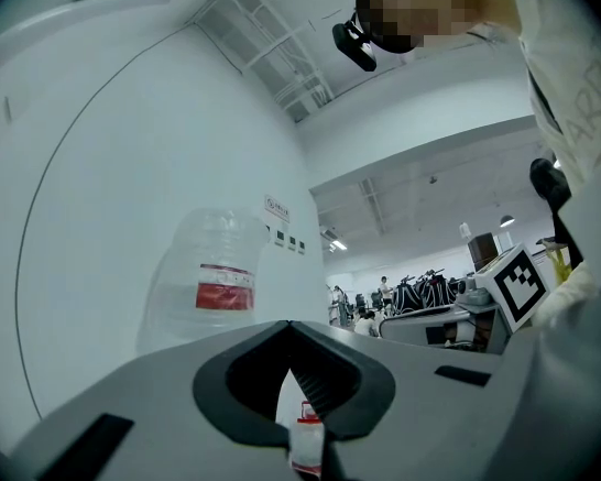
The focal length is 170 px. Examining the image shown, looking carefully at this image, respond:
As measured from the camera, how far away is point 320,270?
1.518m

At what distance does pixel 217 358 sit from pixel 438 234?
6464 mm

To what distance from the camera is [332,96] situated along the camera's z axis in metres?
1.771

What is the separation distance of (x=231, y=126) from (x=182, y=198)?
0.655 m

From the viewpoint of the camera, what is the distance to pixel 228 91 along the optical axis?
892 millimetres

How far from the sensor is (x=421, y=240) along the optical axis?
15.388 ft

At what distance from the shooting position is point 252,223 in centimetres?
49.1

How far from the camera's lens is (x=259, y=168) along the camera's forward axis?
1032 mm

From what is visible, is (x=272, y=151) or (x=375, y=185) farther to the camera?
(x=375, y=185)

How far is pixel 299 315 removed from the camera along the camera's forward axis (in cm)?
104.6

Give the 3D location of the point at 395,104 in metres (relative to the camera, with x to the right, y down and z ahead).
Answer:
(1.056, -1.489, 1.365)

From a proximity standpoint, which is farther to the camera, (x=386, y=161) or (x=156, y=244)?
(x=386, y=161)

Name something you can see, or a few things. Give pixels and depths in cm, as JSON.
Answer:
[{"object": "bottle", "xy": [218, 277], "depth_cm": 35.8}]

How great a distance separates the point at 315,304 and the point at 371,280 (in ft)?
15.811

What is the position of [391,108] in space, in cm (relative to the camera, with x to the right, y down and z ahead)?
(99.9, -143.0, 138.9)

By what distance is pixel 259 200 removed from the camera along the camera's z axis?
95.9 centimetres

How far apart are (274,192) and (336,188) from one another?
89.8 centimetres

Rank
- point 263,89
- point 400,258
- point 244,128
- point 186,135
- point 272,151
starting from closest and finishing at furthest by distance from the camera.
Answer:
point 186,135 → point 244,128 → point 272,151 → point 263,89 → point 400,258
